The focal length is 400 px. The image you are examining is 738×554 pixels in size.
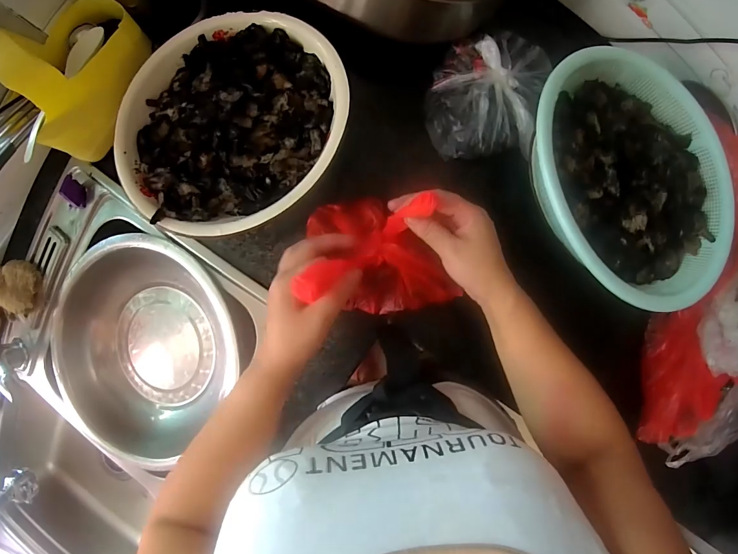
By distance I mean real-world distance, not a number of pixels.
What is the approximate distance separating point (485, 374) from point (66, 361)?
604 millimetres

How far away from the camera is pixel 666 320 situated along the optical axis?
450 millimetres

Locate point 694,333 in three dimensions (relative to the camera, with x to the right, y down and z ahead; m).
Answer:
(0.449, 0.065, 0.409)

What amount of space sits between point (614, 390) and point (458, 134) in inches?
19.98

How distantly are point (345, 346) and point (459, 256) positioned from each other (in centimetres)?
20.4

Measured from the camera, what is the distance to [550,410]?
316 mm

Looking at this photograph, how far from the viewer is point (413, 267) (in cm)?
41.0

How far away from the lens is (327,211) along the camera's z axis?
0.43m

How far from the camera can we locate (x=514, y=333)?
336 mm

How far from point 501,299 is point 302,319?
0.566 ft

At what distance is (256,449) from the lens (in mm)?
332

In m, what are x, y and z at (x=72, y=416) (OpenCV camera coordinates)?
(-0.446, 0.194, 0.442)

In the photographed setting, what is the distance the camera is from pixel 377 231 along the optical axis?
40.6 centimetres

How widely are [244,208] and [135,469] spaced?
1.320 ft

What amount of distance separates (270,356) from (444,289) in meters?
0.20

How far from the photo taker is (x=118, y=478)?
617 millimetres

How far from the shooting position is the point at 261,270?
1.526 ft

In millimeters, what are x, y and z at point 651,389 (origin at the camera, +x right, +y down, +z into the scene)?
(392, 145, 432)
